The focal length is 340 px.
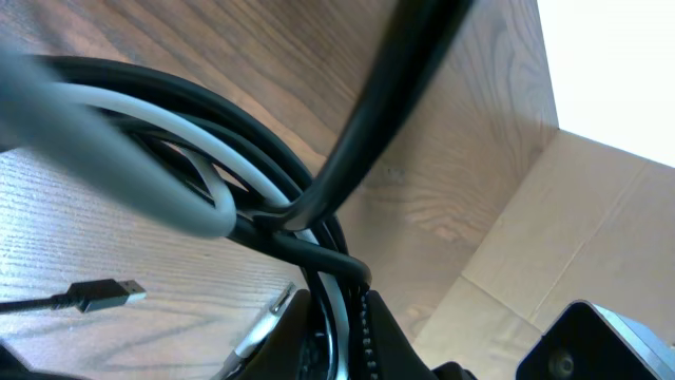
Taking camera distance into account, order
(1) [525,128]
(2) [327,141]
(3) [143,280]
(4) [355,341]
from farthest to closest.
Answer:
(1) [525,128] → (2) [327,141] → (3) [143,280] → (4) [355,341]

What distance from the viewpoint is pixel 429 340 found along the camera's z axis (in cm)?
83.1

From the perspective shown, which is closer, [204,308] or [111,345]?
[111,345]

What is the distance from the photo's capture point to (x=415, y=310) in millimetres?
741

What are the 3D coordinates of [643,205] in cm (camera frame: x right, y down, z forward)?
(59.7, 2.9, 66.5)

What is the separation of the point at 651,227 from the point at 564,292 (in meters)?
0.200

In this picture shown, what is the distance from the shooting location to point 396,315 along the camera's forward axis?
0.680 m

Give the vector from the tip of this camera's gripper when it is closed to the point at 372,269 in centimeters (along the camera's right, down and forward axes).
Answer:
(5.1, 8.7, 42.7)

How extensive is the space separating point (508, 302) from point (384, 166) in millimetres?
542

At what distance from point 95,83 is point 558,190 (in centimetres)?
87.2

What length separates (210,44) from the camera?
22.6 cm

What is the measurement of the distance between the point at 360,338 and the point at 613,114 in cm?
75.1

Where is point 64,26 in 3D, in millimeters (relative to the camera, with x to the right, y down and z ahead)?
(-143, -85, 177)

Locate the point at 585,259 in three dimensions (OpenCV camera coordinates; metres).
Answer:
(0.504, 0.141, 0.695)

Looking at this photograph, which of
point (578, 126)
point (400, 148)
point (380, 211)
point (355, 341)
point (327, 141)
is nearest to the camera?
point (355, 341)

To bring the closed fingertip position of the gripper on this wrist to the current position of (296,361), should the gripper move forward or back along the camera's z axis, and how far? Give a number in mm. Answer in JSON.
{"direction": "back", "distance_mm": 38}

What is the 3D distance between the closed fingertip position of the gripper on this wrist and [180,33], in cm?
20.1

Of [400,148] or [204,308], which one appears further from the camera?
[400,148]

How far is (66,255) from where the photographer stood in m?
0.231

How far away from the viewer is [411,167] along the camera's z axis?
17.95 inches

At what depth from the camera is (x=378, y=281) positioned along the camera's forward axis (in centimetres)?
55.6

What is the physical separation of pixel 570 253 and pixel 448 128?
46.6 cm

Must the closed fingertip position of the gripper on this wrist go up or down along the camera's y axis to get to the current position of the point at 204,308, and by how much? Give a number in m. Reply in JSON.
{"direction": "down", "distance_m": 0.083}

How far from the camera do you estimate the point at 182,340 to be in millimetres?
339

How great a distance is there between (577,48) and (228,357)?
0.642 meters

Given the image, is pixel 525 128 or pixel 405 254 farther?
pixel 525 128

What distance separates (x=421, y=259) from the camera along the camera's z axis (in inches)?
24.69
